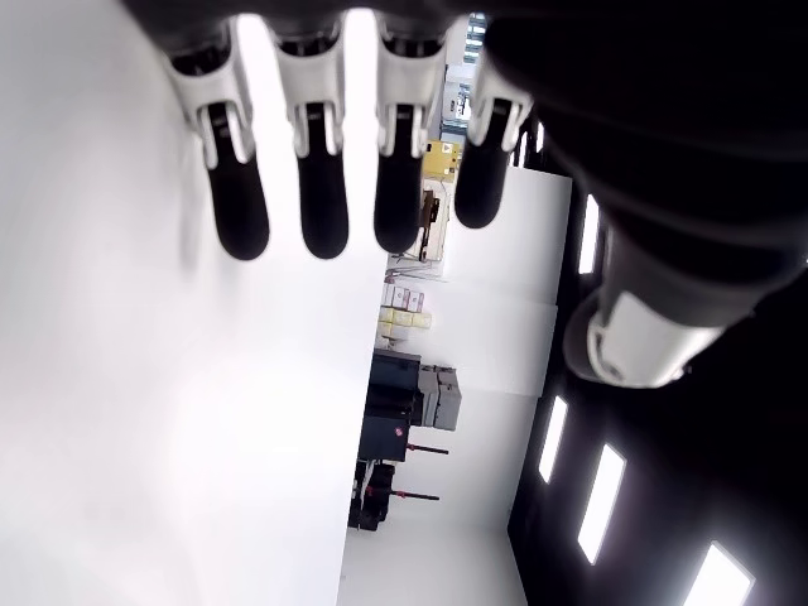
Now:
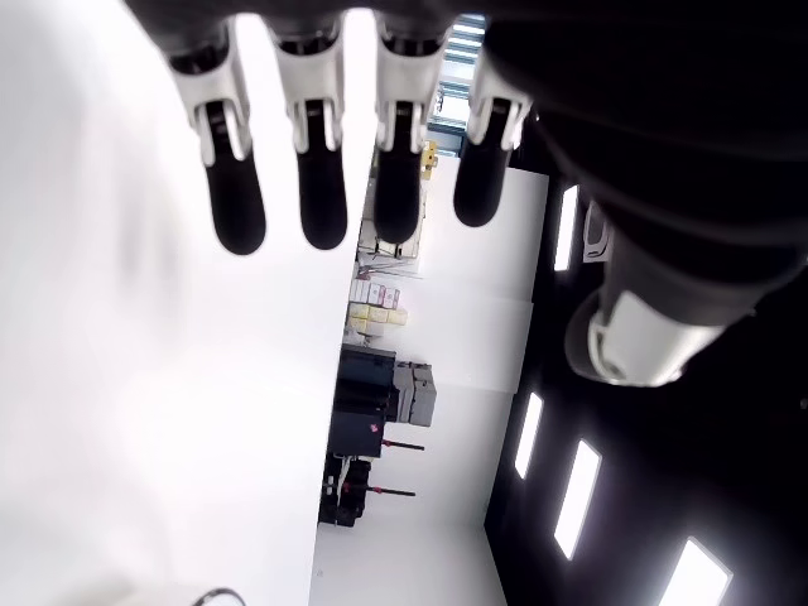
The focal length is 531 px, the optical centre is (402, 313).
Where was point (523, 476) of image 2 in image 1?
[547, 480]
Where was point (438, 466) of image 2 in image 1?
[462, 470]
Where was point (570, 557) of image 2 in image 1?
[593, 561]
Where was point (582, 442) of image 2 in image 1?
[606, 446]
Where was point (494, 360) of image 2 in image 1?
[518, 363]
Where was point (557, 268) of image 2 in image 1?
[581, 271]
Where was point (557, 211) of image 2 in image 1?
[581, 213]
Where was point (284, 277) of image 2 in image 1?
[315, 281]
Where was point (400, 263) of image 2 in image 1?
[425, 266]
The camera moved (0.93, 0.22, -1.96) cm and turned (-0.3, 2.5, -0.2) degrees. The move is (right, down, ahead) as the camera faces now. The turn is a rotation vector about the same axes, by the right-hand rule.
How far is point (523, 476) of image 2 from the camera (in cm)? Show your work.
Match in image 1: (547, 480)
Lens distortion: too large to triangulate
Estimated depth ≈ 426.5 cm
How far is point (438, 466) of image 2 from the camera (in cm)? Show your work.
Match in image 1: (462, 470)
Lens distortion: small
With the camera's turn undone = (462, 470) rotated by (0.3, -2.5, 0.2) degrees = (438, 467)
Disparity in y = 467 - 466 = 1 px, too small to triangulate
Estimated depth ≈ 472.6 cm
